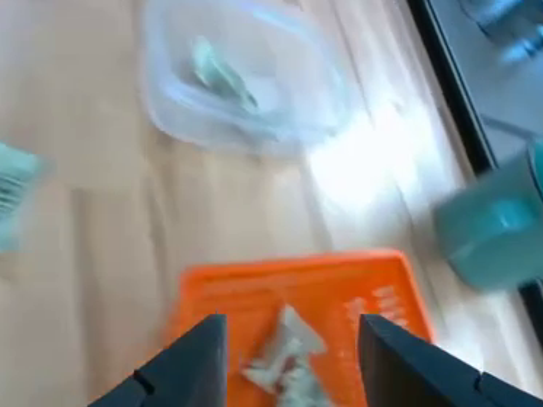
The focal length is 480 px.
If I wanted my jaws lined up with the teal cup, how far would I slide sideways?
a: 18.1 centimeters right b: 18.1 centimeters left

a

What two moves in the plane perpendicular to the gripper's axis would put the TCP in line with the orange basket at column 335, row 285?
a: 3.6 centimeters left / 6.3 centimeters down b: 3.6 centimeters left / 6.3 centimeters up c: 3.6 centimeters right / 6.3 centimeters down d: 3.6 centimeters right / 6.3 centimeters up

c

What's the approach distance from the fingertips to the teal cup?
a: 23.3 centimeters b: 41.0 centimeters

a

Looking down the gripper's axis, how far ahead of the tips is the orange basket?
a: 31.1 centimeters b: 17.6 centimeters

b

